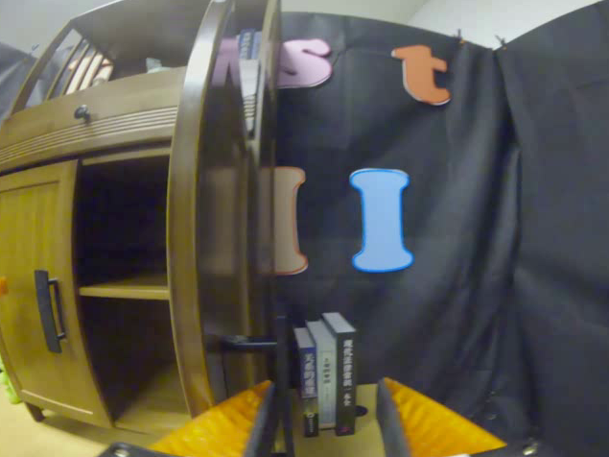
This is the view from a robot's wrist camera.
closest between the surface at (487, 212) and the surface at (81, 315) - The surface at (81, 315)
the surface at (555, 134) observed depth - 26.4 inches
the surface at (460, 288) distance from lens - 31.4 inches
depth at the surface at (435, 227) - 32.8 inches
